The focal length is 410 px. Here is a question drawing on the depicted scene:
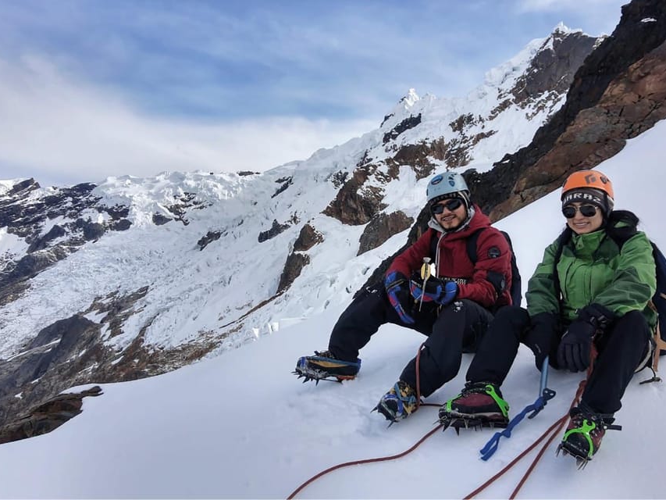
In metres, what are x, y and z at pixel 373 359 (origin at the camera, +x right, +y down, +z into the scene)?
(0.41, 1.09, 4.09)

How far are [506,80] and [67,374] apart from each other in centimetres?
7231

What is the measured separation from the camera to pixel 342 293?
2292cm

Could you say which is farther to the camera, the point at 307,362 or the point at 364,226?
the point at 364,226

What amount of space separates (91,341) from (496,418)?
258ft

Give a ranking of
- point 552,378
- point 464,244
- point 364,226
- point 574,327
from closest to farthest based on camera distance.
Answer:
1. point 574,327
2. point 552,378
3. point 464,244
4. point 364,226

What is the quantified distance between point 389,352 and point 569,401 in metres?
2.01

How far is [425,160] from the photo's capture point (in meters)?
51.9

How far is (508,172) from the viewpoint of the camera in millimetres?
16175

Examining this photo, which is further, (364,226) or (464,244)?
(364,226)

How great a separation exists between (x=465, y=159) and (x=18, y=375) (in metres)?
76.5

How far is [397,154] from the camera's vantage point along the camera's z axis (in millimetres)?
54208

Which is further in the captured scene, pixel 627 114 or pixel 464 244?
pixel 627 114

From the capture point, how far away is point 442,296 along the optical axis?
3.02 m

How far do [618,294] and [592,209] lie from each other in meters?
0.63

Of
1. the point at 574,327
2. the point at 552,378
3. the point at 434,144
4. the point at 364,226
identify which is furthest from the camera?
the point at 434,144

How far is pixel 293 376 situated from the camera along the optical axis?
426 centimetres

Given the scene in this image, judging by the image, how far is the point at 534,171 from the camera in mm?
12228

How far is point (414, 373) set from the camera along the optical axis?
2.76 m

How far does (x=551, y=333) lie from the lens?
251 centimetres

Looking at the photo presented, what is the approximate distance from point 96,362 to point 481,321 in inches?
2488

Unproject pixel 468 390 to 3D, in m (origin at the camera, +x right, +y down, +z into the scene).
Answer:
(0.81, 0.83, 2.42)

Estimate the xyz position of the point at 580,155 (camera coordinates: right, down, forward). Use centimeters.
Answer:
(669, -254, 1093)
